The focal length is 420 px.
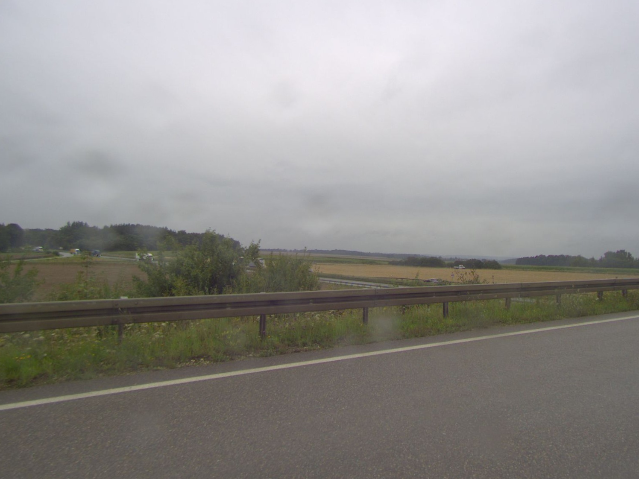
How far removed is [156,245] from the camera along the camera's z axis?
11.8m

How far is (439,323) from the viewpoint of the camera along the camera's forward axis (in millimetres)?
7653

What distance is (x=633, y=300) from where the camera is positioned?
445 inches

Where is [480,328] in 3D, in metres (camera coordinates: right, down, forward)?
(2.82, 1.50, 7.47)

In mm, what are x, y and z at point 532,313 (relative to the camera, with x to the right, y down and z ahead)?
(4498, 1503, 9082)

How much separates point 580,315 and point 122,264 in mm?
10238

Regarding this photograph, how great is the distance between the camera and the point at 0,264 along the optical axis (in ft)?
36.7

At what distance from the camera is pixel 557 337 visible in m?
6.87

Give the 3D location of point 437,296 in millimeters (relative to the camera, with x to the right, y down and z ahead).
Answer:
(2184, 1025, 7901)

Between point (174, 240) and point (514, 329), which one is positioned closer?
point (514, 329)

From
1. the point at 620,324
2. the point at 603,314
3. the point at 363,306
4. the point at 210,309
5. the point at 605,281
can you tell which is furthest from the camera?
the point at 605,281

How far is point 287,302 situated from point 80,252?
150 inches

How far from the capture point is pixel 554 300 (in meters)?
9.78

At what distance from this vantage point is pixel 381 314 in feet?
25.7

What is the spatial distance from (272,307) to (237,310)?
0.51 meters

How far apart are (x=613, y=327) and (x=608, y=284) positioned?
13.9ft

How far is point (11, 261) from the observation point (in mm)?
11024

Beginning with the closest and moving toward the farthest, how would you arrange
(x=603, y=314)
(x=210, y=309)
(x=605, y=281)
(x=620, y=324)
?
(x=210, y=309), (x=620, y=324), (x=603, y=314), (x=605, y=281)

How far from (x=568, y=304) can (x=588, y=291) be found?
2688mm

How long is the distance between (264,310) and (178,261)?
19.8 feet

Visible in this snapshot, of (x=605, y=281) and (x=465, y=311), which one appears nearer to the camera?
(x=465, y=311)

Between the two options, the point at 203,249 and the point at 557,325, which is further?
the point at 203,249

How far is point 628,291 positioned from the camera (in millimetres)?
11530
